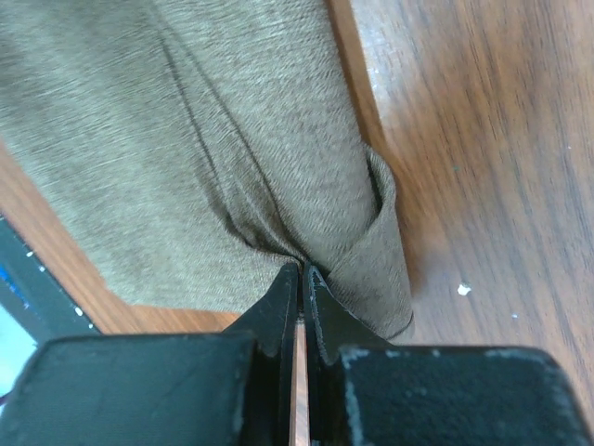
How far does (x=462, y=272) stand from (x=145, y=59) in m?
0.145

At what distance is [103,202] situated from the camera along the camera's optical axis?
0.597ft

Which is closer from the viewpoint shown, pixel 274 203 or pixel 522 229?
pixel 522 229

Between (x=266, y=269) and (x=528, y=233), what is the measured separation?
101mm

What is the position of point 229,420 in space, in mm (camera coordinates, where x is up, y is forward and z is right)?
(-16, 31, -6)

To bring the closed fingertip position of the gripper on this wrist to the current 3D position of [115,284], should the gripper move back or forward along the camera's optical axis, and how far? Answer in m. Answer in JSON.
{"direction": "forward", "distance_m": 0.056}

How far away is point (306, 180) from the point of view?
0.416 feet

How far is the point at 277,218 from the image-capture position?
0.475 ft

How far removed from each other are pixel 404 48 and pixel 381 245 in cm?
6.1

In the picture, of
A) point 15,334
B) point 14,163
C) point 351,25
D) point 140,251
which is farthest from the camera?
point 15,334

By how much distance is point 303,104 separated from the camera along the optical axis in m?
0.118

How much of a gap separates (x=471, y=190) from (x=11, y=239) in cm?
31.0

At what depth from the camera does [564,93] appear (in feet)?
0.312

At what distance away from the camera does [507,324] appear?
14.1 cm

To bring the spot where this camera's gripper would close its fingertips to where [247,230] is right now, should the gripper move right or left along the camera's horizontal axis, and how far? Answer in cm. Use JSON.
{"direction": "left", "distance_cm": 2.3}

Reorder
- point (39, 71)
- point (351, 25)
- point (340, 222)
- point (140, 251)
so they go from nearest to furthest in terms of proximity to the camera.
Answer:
point (351, 25) → point (340, 222) → point (39, 71) → point (140, 251)

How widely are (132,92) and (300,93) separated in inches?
2.99

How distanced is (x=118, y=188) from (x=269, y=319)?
12.5 centimetres

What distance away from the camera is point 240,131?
0.440 feet

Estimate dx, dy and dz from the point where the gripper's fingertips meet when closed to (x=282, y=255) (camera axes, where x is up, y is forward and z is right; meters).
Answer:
(0.007, 0.003, -0.008)

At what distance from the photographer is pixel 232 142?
0.139 metres

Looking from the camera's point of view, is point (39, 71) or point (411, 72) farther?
point (39, 71)

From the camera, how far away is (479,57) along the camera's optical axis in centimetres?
9.8

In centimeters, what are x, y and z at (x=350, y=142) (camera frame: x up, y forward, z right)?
(2.8, 12.0, 1.5)

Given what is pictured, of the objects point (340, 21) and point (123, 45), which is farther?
point (123, 45)

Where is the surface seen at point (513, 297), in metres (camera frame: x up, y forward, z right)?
(-0.025, 0.134, 0.077)

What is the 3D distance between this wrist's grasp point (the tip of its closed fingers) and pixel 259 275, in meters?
0.024
